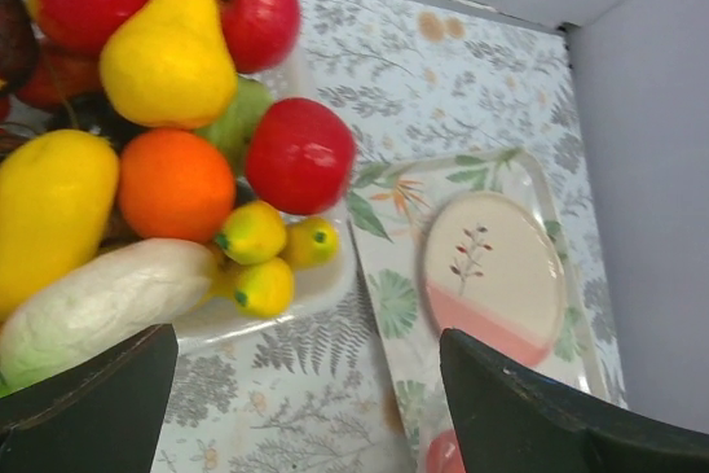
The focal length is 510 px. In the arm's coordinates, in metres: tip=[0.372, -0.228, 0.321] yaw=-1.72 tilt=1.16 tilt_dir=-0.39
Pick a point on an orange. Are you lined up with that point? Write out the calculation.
Orange: at (175, 195)
Where the gripper would land if lowered straight down: (131, 372)
Error right in the picture ≈ -0.008 m (measured parallel to the ground, though from here the point appears right of the landing spot)
Error up in the picture ≈ 0.098 m
Picture right, in the arm's axes = (cos(yaw), sin(yaw)) = (cos(-1.72), sin(-1.72)) = (-0.149, -0.989)
Picture up, in the arm's axes = (-sin(yaw), cos(yaw)) = (0.989, -0.149)
Move = error right · picture right + error up · picture up = -0.008 · (-0.149, -0.989) + 0.098 · (0.989, -0.149) = (0.098, -0.007) m
New position = tip + move = (0.372, -0.228) + (0.098, -0.007) = (0.470, -0.235) m
Distance to move = √(0.098² + (-0.007)²) = 0.098 m
Lined up (within 0.02 m)? 0.098 ≥ 0.02, so no
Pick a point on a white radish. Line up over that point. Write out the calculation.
White radish: at (141, 285)
Where the gripper would land if lowered straight down: (131, 372)
Error right in the picture ≈ -0.023 m
Error up in the picture ≈ 0.040 m
Picture right, in the arm's axes = (cos(yaw), sin(yaw)) = (cos(-1.72), sin(-1.72)) = (-0.149, -0.989)
Picture up, in the arm's axes = (-sin(yaw), cos(yaw)) = (0.989, -0.149)
Move = error right · picture right + error up · picture up = -0.023 · (-0.149, -0.989) + 0.040 · (0.989, -0.149) = (0.043, 0.017) m
New position = tip + move = (0.372, -0.228) + (0.043, 0.017) = (0.415, -0.211) m
Distance to move = √(0.043² + 0.017²) = 0.046 m
Lined up already (within 0.02 m)? 0.046 ≥ 0.02, so no
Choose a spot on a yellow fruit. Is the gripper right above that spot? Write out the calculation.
Yellow fruit: at (167, 69)
Where the gripper would land if lowered straight down: (131, 372)
Error right in the picture ≈ -0.024 m (measured parallel to the ground, though from here the point appears right of the landing spot)
Error up in the picture ≈ 0.155 m
Picture right, in the arm's axes = (cos(yaw), sin(yaw)) = (cos(-1.72), sin(-1.72)) = (-0.149, -0.989)
Picture up, in the arm's axes = (-sin(yaw), cos(yaw)) = (0.989, -0.149)
Move = error right · picture right + error up · picture up = -0.024 · (-0.149, -0.989) + 0.155 · (0.989, -0.149) = (0.157, 0.001) m
New position = tip + move = (0.372, -0.228) + (0.157, 0.001) = (0.529, -0.227) m
Distance to move = √(0.157² + 0.001²) = 0.157 m
Lined up (within 0.02 m)? 0.157 ≥ 0.02, so no
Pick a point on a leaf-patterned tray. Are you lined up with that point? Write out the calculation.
Leaf-patterned tray: at (393, 201)
Where the gripper would land if lowered straight down: (131, 372)
Error right in the picture ≈ 0.249 m
Error up in the picture ≈ 0.185 m
Picture right, in the arm's axes = (cos(yaw), sin(yaw)) = (cos(-1.72), sin(-1.72)) = (-0.149, -0.989)
Picture up, in the arm's axes = (-sin(yaw), cos(yaw)) = (0.989, -0.149)
Move = error right · picture right + error up · picture up = 0.249 · (-0.149, -0.989) + 0.185 · (0.989, -0.149) = (0.146, -0.274) m
New position = tip + move = (0.372, -0.228) + (0.146, -0.274) = (0.518, -0.502) m
Distance to move = √(0.146² + (-0.274)²) = 0.310 m
Lined up (within 0.02 m)? 0.310 ≥ 0.02, so no
